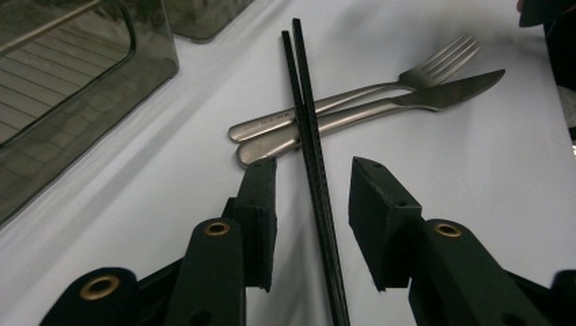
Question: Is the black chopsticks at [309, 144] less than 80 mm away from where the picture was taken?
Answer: no

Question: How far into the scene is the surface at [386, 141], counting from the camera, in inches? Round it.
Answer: Roughly 7 in from the viewpoint.

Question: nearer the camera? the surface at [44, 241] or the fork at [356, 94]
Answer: The surface at [44, 241].

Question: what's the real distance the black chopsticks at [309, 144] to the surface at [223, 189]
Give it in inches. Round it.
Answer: 2 in

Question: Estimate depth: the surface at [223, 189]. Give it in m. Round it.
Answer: Around 0.15 m.

